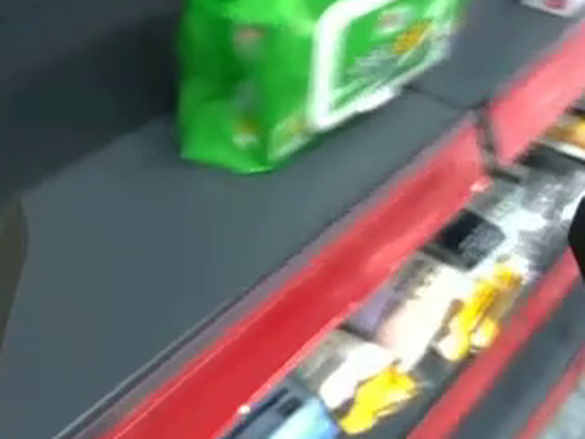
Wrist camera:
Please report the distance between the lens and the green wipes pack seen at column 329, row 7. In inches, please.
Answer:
13.7 in
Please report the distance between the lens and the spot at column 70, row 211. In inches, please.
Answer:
14.4 in
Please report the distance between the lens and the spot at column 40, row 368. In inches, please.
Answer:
11.3 in
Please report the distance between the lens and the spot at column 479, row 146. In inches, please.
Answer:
17.6 in
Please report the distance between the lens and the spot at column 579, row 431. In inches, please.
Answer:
51.3 in
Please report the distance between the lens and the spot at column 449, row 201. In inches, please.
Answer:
16.9 in
